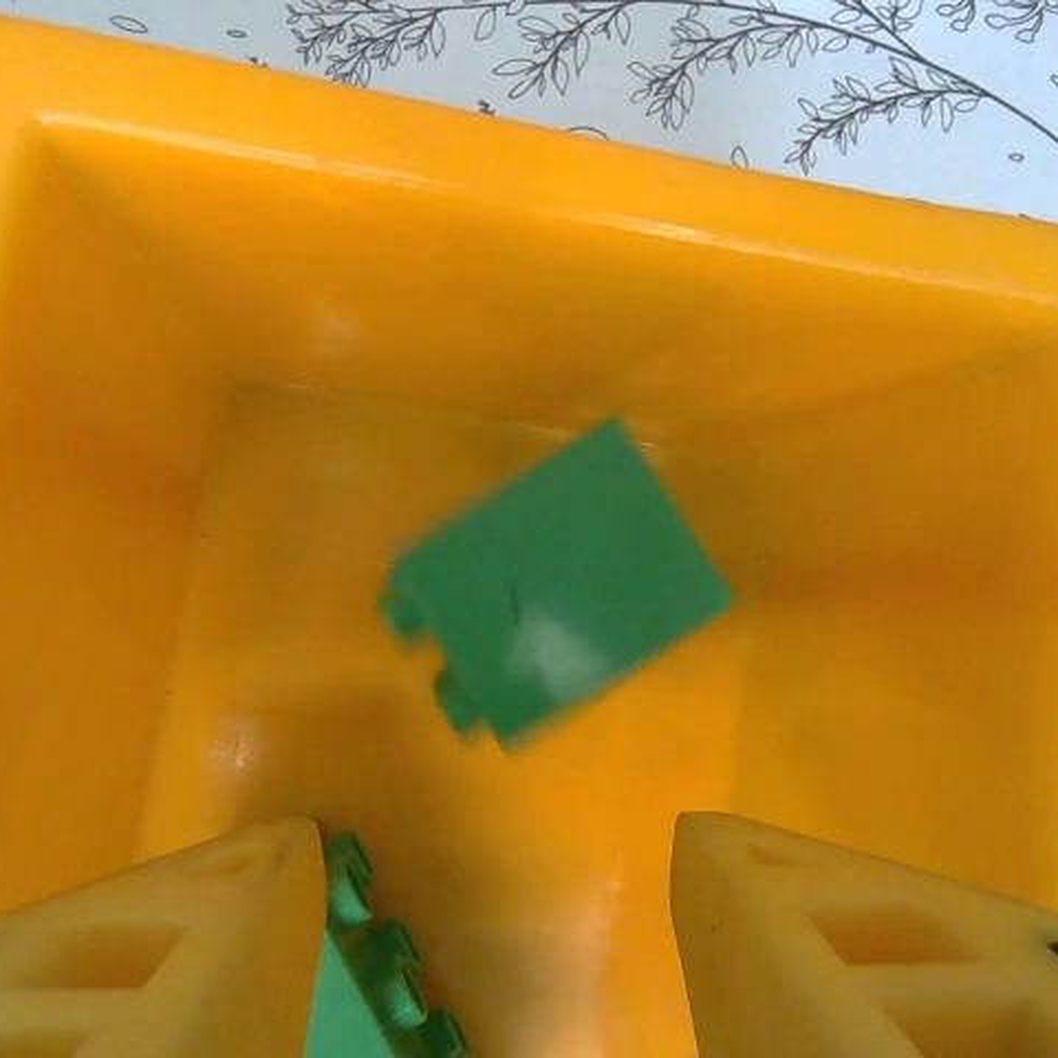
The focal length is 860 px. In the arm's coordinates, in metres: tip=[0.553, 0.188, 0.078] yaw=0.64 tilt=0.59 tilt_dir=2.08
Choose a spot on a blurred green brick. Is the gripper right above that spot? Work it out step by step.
Blurred green brick: pixel (560, 578)
Where the gripper would land: (469, 783)
Gap right in the picture ≈ 0.009 m
Gap up in the picture ≈ 0.031 m
Picture right, in the arm's axes = (cos(yaw), sin(yaw)) = (cos(0.64), sin(0.64)) = (0.802, 0.597)
Picture up, in the arm's axes = (-sin(yaw), cos(yaw)) = (-0.597, 0.802)
Move = gap right × picture right + gap up × picture up = 0.009 × (0.802, 0.597) + 0.031 × (-0.597, 0.802) = (-0.011, 0.030) m
New position = tip + move = (0.553, 0.188) + (-0.011, 0.030) = (0.542, 0.218) m
Distance to move = √((-0.011)² + 0.030²) = 0.032 m
Lined up (within 0.02 m)? 0.032 ≥ 0.02, so no
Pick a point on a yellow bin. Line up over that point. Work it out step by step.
Yellow bin: pixel (549, 157)
Where the gripper would land: (469, 783)
Gap right in the picture ≈ 0.004 m
Gap up in the picture ≈ 0.067 m
Picture right, in the arm's axes = (cos(yaw), sin(yaw)) = (cos(0.64), sin(0.64)) = (0.802, 0.597)
Picture up, in the arm's axes = (-sin(yaw), cos(yaw)) = (-0.597, 0.802)
Move = gap right × picture right + gap up × picture up = 0.004 × (0.802, 0.597) + 0.067 × (-0.597, 0.802) = (-0.037, 0.056) m
New position = tip + move = (0.553, 0.188) + (-0.037, 0.056) = (0.516, 0.244) m
Distance to move = √((-0.037)² + 0.056²) = 0.067 m
Lined up already (within 0.02 m)? 0.067 ≥ 0.02, so no
